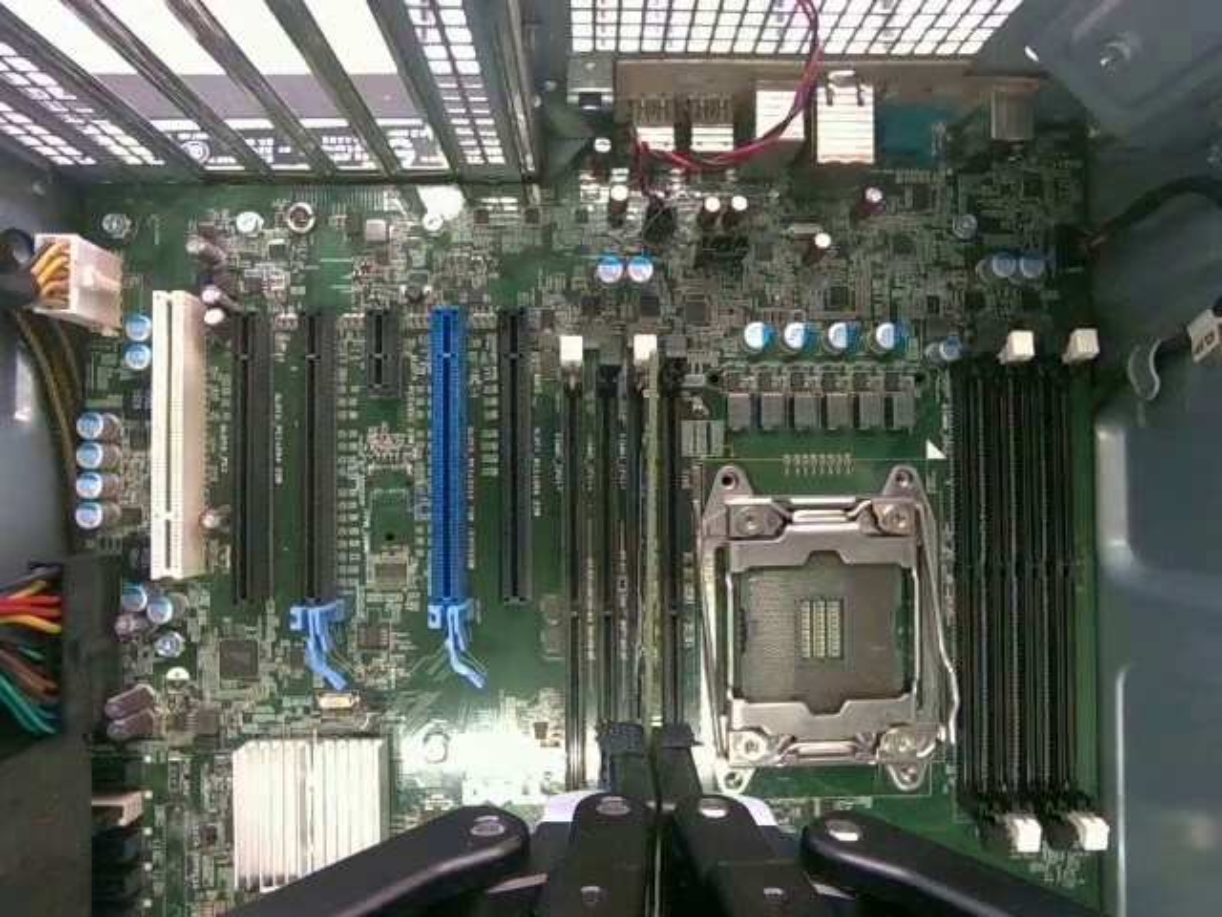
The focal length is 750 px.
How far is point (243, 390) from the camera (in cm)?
23.0
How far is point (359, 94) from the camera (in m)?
0.189
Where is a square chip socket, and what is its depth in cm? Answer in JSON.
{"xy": [829, 669], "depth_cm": 23.7}
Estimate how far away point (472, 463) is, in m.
0.238
